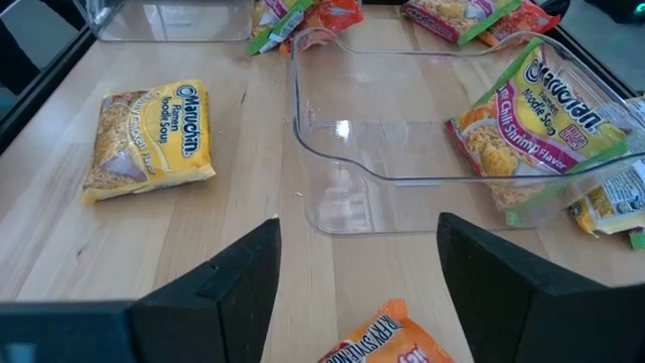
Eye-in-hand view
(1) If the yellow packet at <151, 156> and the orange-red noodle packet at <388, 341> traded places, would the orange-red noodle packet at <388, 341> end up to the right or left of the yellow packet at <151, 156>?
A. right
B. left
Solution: B
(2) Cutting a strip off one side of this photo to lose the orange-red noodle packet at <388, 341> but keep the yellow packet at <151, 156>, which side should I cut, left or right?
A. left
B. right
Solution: B
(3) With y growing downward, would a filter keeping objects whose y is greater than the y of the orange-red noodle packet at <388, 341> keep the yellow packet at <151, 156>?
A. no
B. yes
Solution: A
